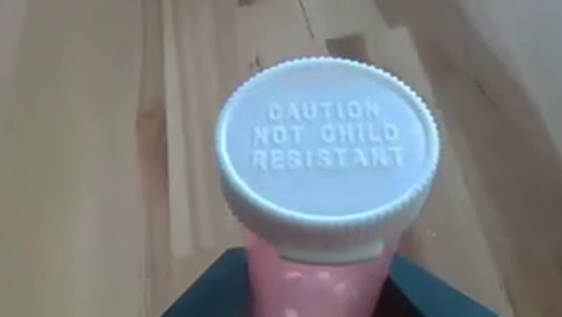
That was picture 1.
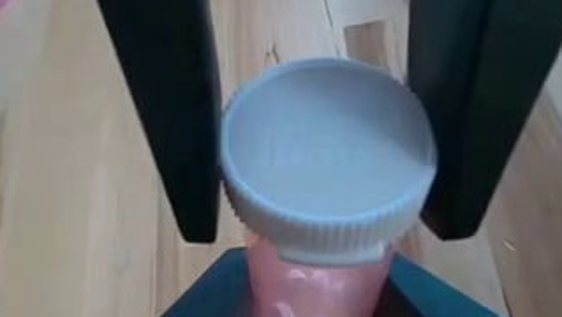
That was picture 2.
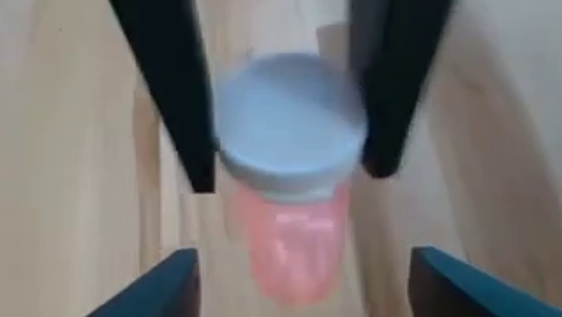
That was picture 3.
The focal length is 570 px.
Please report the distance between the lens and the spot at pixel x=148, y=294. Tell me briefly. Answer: Roughly 8.2 cm.
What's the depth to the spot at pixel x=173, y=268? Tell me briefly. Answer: Estimated at 9.3 cm.
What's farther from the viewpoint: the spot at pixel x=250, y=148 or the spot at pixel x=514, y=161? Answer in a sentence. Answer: The spot at pixel x=514, y=161 is more distant.
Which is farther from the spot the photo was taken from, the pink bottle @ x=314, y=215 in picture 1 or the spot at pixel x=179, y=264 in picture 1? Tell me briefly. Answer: The spot at pixel x=179, y=264 in picture 1.
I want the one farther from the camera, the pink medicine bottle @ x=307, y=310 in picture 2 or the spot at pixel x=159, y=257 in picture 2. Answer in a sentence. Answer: The spot at pixel x=159, y=257 in picture 2 is farther.
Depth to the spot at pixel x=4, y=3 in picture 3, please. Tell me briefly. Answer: Close to 36.5 cm.
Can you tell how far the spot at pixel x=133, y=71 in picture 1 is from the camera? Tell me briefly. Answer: Roughly 30.8 cm from the viewpoint.
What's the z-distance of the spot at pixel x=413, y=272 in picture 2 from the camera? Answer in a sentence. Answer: I'd estimate 9.3 cm.
